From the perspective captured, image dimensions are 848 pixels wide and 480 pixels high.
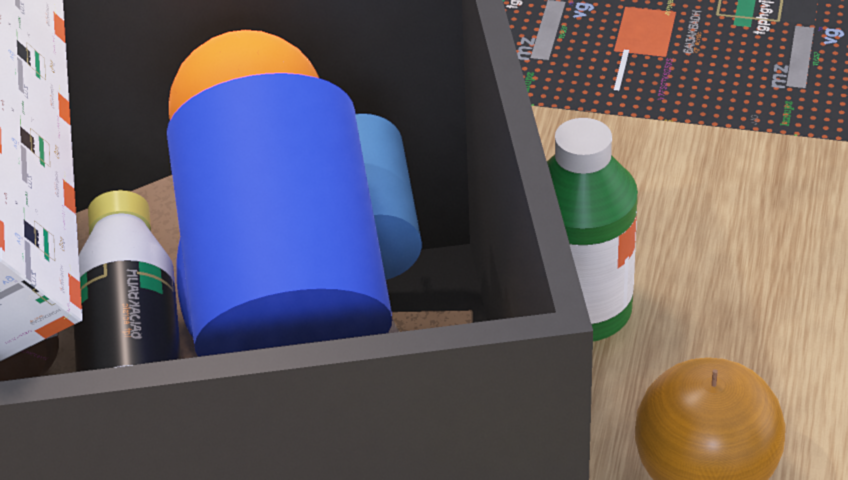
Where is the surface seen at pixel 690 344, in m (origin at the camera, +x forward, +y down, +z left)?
(1.111, 0.059, -0.149)

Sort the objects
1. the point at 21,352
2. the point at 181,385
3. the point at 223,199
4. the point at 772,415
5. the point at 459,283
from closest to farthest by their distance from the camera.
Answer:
the point at 181,385 → the point at 223,199 → the point at 21,352 → the point at 772,415 → the point at 459,283

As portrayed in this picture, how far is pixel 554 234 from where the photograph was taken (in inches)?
33.89

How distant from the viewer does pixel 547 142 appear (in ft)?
4.08

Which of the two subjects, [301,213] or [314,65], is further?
[314,65]

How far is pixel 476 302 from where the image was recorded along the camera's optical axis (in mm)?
1138

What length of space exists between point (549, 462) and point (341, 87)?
11.57 inches

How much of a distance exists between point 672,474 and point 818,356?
0.499 feet

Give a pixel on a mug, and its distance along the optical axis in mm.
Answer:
(274,217), 855 mm

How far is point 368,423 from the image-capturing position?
0.84 m

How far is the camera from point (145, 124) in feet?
3.54

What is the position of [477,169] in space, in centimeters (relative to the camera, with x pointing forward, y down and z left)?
(107.8, -3.8, -2.9)

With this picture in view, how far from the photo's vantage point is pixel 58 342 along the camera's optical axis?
3.058 ft

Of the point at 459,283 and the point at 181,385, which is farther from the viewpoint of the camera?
the point at 459,283

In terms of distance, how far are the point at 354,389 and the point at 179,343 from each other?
131 millimetres

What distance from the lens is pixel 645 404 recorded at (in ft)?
3.31

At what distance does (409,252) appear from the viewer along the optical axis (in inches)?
37.63

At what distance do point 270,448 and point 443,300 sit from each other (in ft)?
1.03
